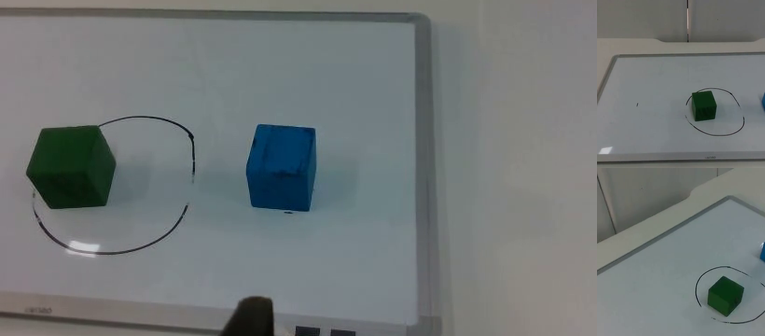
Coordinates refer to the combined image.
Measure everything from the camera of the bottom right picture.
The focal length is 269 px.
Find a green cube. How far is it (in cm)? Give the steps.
Position in the image: (725, 296)
Edges: (715, 308), (734, 282)
Apparent span = sqrt((734 - 715)^2 + (308 - 282)^2) = 32 px
True span ≈ 6.5 cm
Depth = focal length * true span / apparent span = 269 * 6.5 / 32 = 54.6 cm
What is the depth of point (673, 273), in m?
0.619
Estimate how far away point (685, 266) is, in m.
0.631
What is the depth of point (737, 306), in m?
0.547
